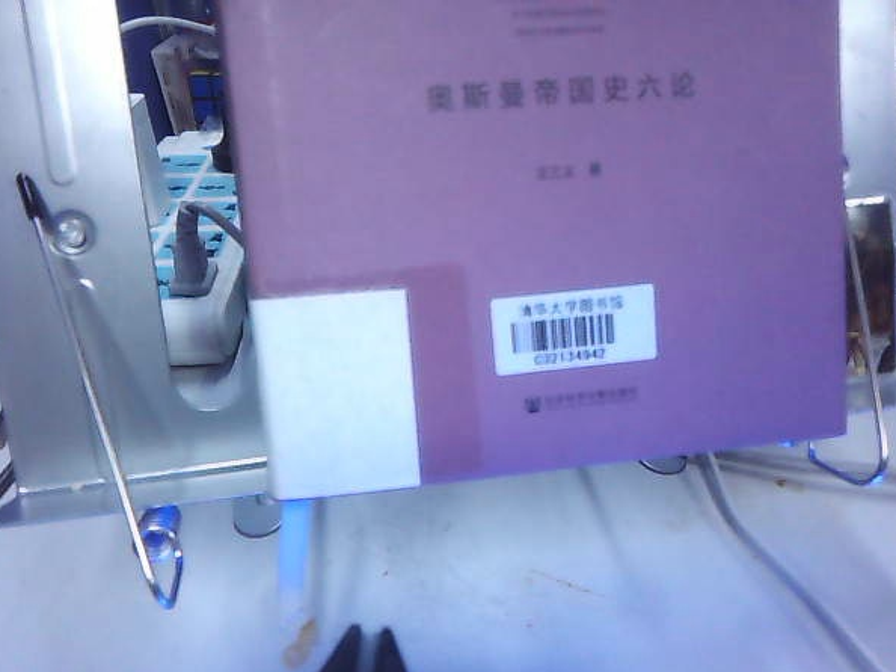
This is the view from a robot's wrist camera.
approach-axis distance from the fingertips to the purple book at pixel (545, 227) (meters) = 0.09
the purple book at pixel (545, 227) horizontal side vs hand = right
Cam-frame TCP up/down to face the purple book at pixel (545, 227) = up
